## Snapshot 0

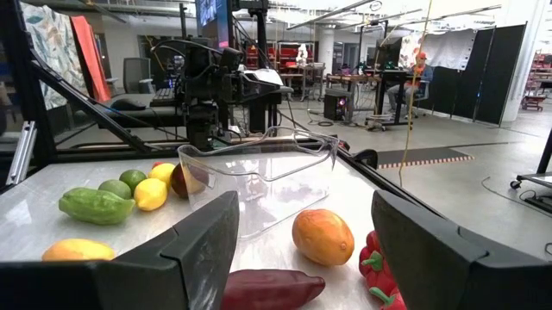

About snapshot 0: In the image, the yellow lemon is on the left.
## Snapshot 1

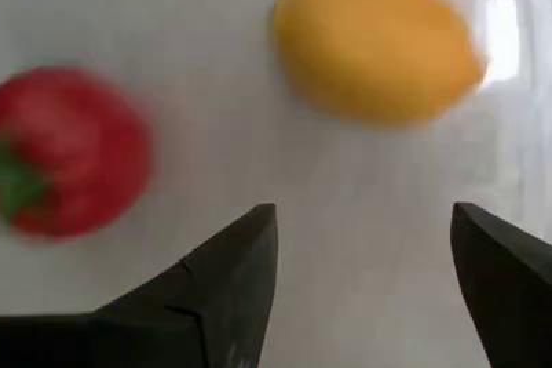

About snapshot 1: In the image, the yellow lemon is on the right.
